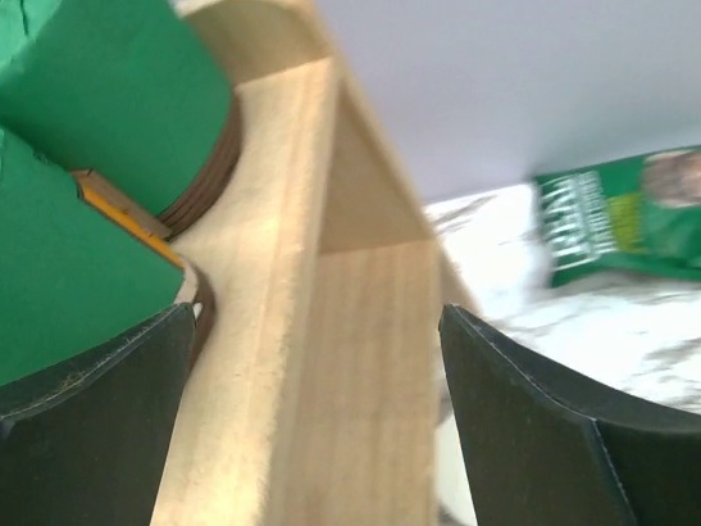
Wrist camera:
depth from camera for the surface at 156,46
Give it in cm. 21.1
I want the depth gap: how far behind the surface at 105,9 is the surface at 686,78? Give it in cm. 34.2
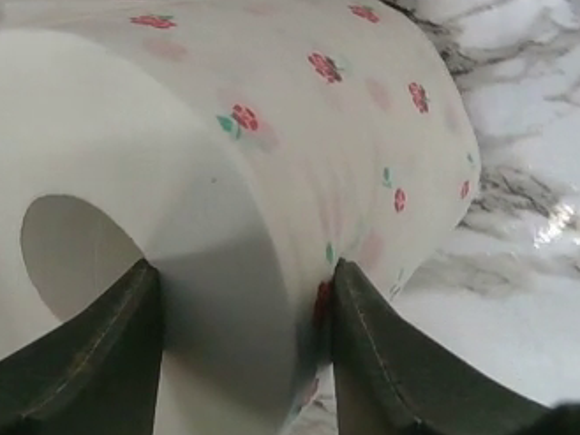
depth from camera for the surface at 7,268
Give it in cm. 15.9
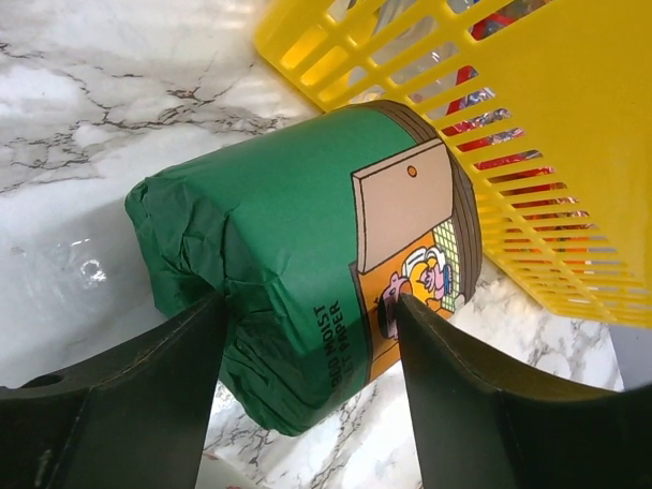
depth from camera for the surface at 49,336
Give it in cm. 17.4
